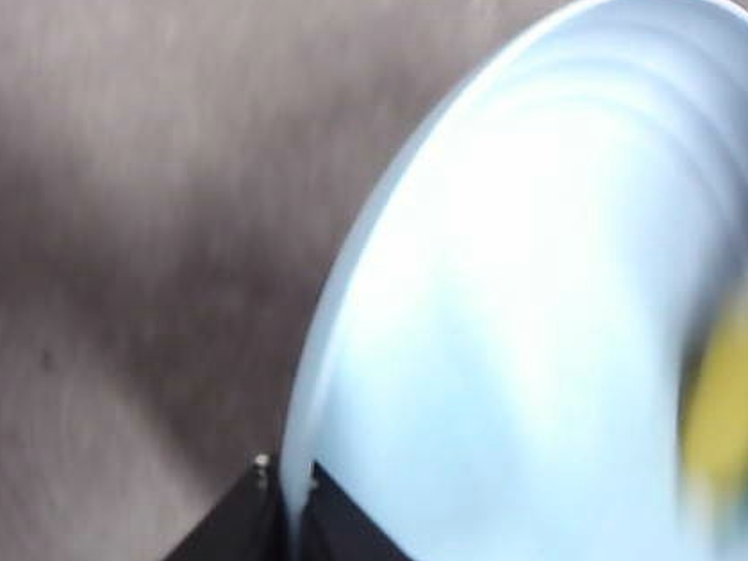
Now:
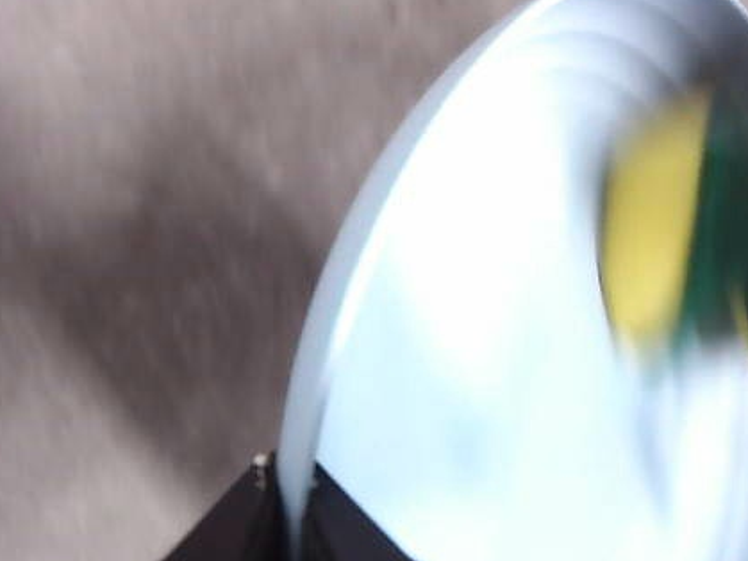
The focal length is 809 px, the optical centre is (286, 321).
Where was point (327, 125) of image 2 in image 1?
hidden
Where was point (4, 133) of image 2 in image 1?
[127, 259]
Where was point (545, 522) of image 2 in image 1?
out of view
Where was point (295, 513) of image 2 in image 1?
on the gripper
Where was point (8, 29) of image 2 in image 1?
[134, 166]
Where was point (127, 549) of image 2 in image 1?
out of view
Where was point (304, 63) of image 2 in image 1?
hidden
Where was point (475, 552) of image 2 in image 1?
out of view
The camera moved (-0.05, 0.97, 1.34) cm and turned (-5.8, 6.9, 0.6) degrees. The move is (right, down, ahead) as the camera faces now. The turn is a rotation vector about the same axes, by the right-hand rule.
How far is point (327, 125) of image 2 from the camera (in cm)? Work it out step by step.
Same point in image 1: hidden, so can't triangulate
Estimated depth ≈ 28.5 cm
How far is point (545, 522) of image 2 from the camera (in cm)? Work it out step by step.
Same point in image 1: out of view, so can't triangulate
Estimated depth ≈ 18.2 cm
